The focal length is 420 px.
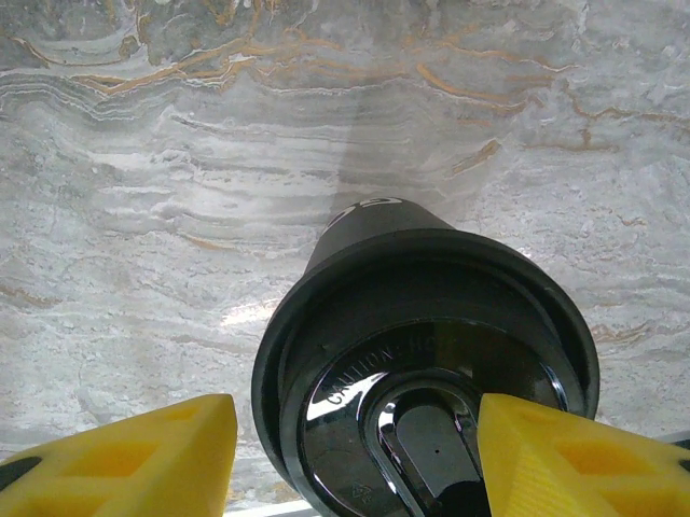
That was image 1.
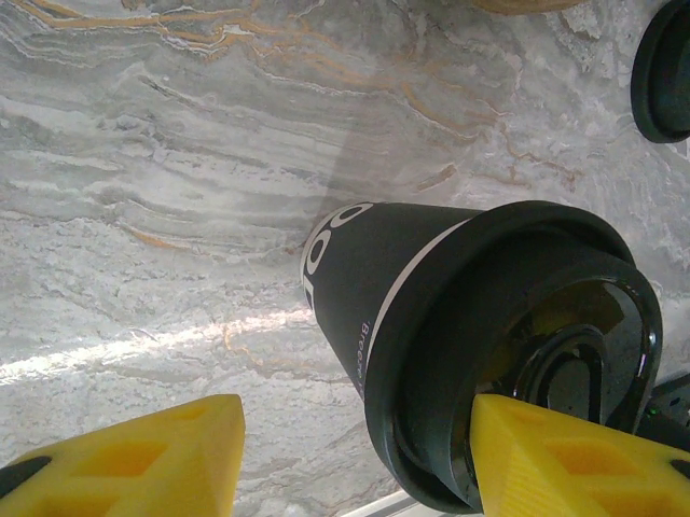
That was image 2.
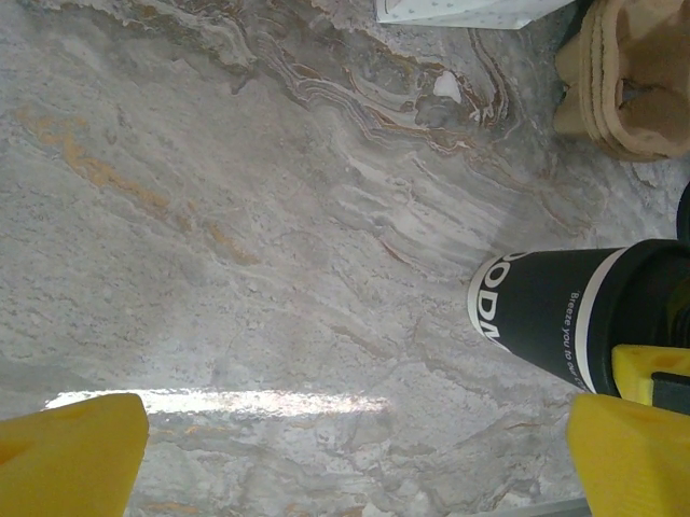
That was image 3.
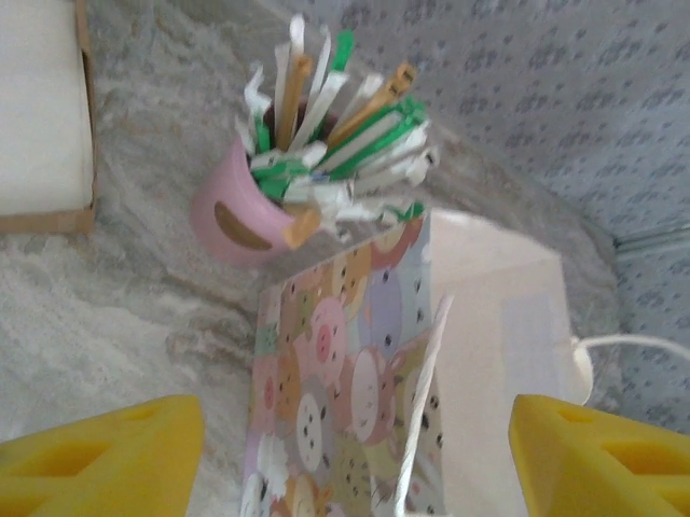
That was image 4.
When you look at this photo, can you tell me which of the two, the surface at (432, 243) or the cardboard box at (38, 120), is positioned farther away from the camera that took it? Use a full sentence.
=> As for the surface at (432, 243) and the cardboard box at (38, 120), the farther away is the cardboard box at (38, 120).
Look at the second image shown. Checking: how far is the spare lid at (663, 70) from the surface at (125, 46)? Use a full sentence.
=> The actual distance between the spare lid at (663, 70) and the surface at (125, 46) is close to 29.2 centimetres.
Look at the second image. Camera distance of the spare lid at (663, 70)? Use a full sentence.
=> The spare lid at (663, 70) sits 25.3 centimetres from the camera.
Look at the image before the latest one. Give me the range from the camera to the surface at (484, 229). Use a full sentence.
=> The picture puts the surface at (484, 229) at a depth of 29.0 centimetres.
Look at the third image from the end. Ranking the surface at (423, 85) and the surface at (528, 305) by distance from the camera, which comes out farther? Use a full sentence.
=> Between the surface at (423, 85) and the surface at (528, 305), the object deeper in the scene is the surface at (423, 85).
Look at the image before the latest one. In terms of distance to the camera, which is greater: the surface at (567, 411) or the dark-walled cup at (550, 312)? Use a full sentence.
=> Out of the surface at (567, 411) and the dark-walled cup at (550, 312), the one further from the camera is the surface at (567, 411).
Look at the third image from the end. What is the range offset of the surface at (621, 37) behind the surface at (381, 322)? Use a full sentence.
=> The difference in camera distance, the surface at (621, 37) minus the surface at (381, 322), is 14.9 centimetres.
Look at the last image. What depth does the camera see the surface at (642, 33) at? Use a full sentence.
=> The surface at (642, 33) is at a depth of 51.7 centimetres.
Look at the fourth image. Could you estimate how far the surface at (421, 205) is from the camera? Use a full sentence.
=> The estimated depth of the surface at (421, 205) from the camera is 28.8 centimetres.
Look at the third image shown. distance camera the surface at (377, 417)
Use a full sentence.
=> In camera coordinates, the surface at (377, 417) has a depth of 26.7 centimetres.
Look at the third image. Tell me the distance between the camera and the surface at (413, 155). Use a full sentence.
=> Along the camera's viewing axis, the surface at (413, 155) is 26.3 centimetres out.
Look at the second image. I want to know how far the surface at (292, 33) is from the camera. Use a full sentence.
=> The estimated depth of the surface at (292, 33) from the camera is 16.9 centimetres.
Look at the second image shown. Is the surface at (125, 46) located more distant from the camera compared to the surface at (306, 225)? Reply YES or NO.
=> NO
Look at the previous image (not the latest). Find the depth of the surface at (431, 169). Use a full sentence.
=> From the lens, the surface at (431, 169) is about 26.9 centimetres away.
